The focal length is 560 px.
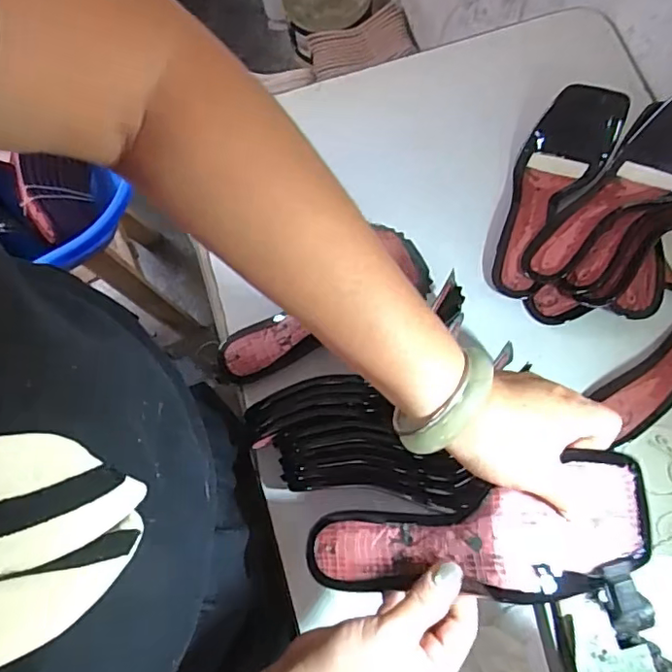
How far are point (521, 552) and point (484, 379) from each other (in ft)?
0.354

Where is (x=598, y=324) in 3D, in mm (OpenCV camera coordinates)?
(262, -11, 556)

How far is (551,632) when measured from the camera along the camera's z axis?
0.334 m

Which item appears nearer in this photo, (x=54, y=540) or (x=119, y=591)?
(x=54, y=540)

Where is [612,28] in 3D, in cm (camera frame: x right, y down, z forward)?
(31.0, -34.4, 62.6)

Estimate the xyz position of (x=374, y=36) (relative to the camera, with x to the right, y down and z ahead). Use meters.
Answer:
(0.090, -0.699, 1.304)

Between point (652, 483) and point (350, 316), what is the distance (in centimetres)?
39.9

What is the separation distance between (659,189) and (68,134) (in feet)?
1.737

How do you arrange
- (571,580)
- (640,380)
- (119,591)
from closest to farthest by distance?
1. (119,591)
2. (571,580)
3. (640,380)

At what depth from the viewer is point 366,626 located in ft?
1.054

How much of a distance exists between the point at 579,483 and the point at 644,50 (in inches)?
20.75

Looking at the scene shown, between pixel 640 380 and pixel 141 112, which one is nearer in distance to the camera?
pixel 141 112

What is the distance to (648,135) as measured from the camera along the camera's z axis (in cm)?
55.0

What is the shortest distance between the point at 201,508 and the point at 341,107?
484 mm

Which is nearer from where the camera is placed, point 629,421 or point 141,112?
point 141,112

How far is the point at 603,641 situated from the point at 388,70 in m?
0.592

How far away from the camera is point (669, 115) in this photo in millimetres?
538

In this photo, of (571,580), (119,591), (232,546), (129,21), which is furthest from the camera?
(232,546)

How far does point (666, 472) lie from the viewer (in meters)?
0.520

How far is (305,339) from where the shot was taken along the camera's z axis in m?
0.533

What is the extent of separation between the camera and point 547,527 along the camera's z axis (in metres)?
0.331

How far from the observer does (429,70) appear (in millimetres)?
644

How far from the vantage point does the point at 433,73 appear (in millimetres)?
644
